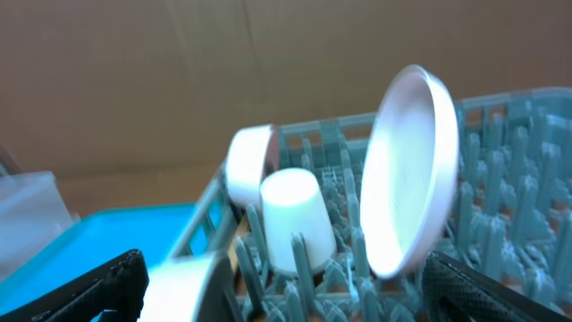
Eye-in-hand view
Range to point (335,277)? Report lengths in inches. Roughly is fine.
12 inches.
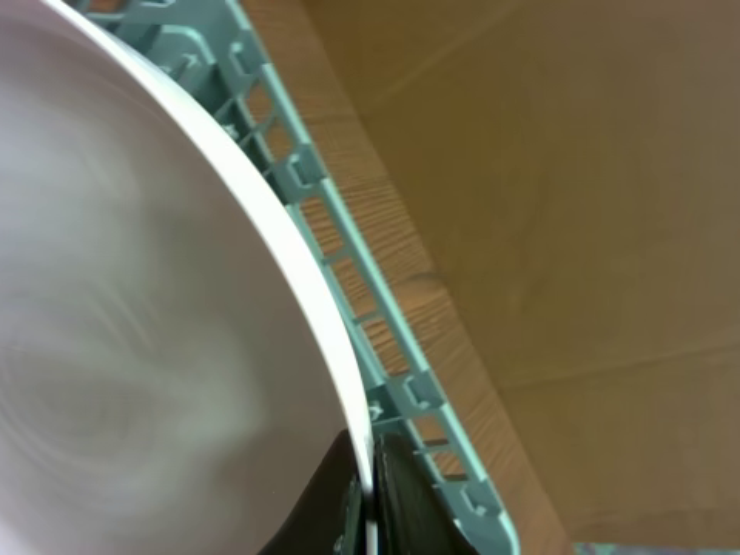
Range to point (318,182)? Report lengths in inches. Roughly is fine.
14 inches.
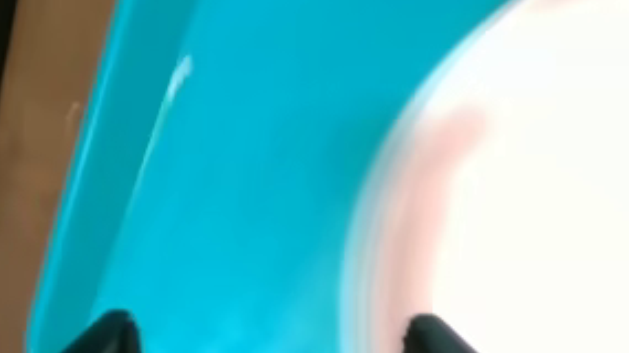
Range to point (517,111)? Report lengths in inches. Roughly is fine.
6 inches.
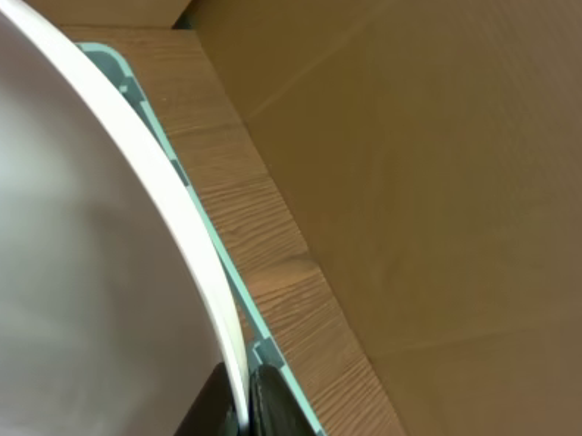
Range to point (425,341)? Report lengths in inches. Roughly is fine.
23 inches.
